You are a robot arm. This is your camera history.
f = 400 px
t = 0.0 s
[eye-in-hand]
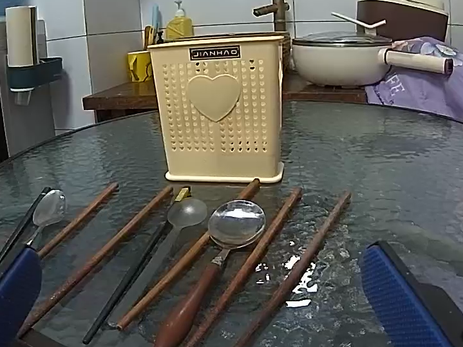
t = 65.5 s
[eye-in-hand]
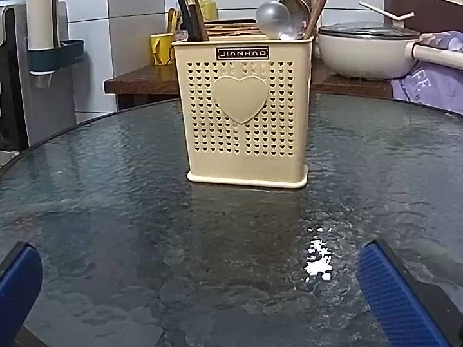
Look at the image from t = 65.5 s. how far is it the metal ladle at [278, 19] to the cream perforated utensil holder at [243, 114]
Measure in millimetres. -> The metal ladle at [278, 19] and the cream perforated utensil holder at [243, 114] sit about 110 millimeters from each other.
